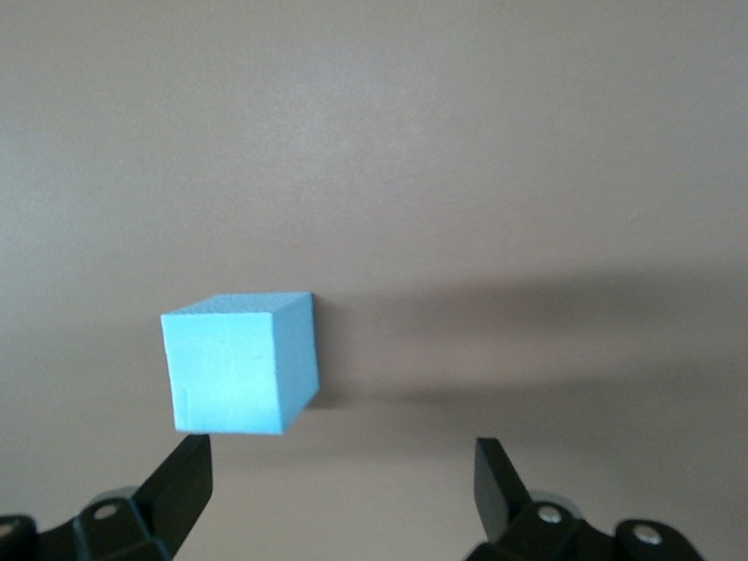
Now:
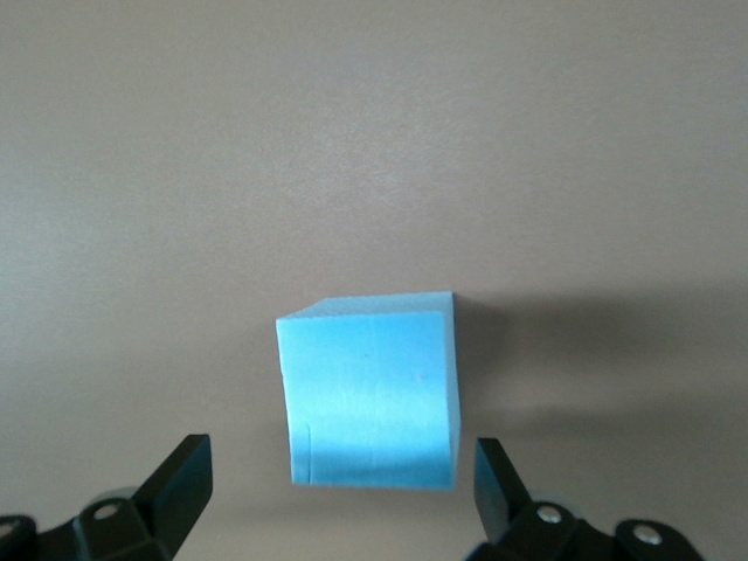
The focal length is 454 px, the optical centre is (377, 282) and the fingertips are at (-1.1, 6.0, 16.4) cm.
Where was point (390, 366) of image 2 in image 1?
[239, 350]
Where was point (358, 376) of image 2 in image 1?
[217, 357]
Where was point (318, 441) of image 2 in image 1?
[192, 400]
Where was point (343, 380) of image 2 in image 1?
[207, 359]
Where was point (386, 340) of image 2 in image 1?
[235, 332]
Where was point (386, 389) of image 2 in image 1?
[236, 366]
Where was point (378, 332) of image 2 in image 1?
[229, 326]
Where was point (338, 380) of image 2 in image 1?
[204, 359]
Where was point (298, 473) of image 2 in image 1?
[179, 423]
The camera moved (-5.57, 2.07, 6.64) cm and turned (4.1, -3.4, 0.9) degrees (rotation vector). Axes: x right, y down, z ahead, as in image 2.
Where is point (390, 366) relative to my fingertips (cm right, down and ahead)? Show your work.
Match in image 1: (239, 350)
Lens distortion: small
Corrected for the turn = (239, 350) rotated by (-4.1, 3.4, -0.9) degrees = (268, 384)
Disparity in x = 268 - 390 = -122 px
Pixels from centre = 268 - 377 = -109 px
Depth = (focal length * move right - pixels from centre * move ahead) / disparity = (454 * (-5.57) - (-109) * 6.64) / (-122) = (-2528.78 - (-723.76)) / (-122) = -1805.02 / (-122) = 14.8 cm
Right of the camera = (x - centre x) * depth / focal length = (390 - 377) * 14.8 / 454 = 0.4 cm
Down from the camera = (y - centre y) * depth / focal length = (366 - 282) * 14.8 / 454 = 2.7 cm
From the fingertips = (right, down, depth) - fingertips = (0.4, 2.7, 14.8) - (-1.1, 6.0, 16.4) = (1.5, -3.3, -1.6) cm
Would the fingertips close on that exact spot? no
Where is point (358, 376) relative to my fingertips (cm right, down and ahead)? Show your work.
Match in image 1: (217, 357)
Lens distortion: small
Corrected for the turn = (217, 357) rotated by (-4.1, 3.4, -0.9) degrees = (246, 391)
Disparity in x = 246 - 358 = -112 px
Pixels from centre = 246 - 377 = -131 px
Depth = (focal length * move right - pixels from centre * move ahead) / disparity = (454 * (-5.57) - (-131) * 6.64) / (-112) = (-2528.78 - (-869.84)) / (-112) = -1658.94 / (-112) = 14.8 cm
Right of the camera = (x - centre x) * depth / focal length = (358 - 377) * 14.8 / 454 = -0.6 cm
Down from the camera = (y - centre y) * depth / focal length = (376 - 282) * 14.8 / 454 = 3.1 cm
From the fingertips = (right, down, depth) - fingertips = (-0.6, 3.1, 14.8) - (-1.1, 6.0, 16.4) = (0.5, -2.9, -1.6) cm
Would the fingertips close on that exact spot? no
